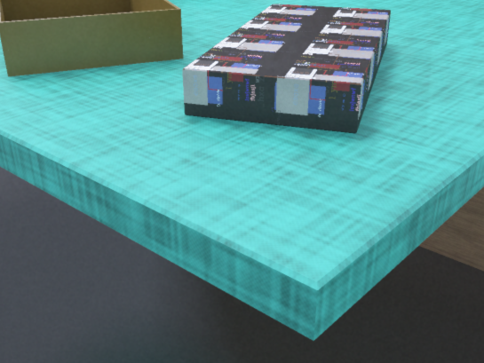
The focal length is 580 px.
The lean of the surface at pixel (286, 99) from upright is 0°.
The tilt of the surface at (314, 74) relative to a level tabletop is 1°.
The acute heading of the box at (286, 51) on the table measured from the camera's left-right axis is 73°.
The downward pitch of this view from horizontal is 27°.
